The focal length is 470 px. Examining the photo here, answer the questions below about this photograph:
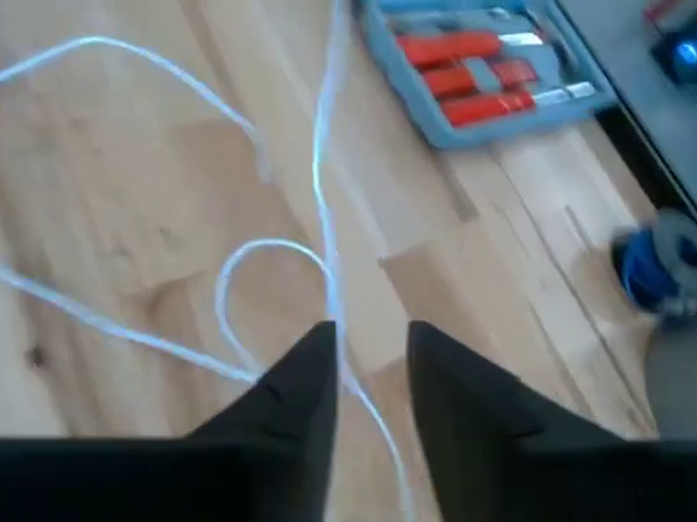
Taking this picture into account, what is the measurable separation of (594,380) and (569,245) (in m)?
0.09

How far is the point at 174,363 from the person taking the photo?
0.19 metres

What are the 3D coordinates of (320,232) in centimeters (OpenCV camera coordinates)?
(-1.5, -1.5, 24.5)

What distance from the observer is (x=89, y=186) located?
219 mm

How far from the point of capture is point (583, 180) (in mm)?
336

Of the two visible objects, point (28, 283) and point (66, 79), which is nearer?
point (28, 283)

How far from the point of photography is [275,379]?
72mm

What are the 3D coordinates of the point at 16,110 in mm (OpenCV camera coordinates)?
(-158, -72, 219)

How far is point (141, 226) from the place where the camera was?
21.9 centimetres

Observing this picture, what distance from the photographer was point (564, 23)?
15.80 inches

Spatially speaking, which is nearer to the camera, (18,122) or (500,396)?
(500,396)

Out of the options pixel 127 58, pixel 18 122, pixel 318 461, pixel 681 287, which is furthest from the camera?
pixel 681 287

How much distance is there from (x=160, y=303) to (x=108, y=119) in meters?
0.11

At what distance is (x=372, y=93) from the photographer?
314mm

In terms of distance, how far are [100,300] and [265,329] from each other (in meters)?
0.07

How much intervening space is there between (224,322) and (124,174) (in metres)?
0.09

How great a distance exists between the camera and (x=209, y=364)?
0.643ft
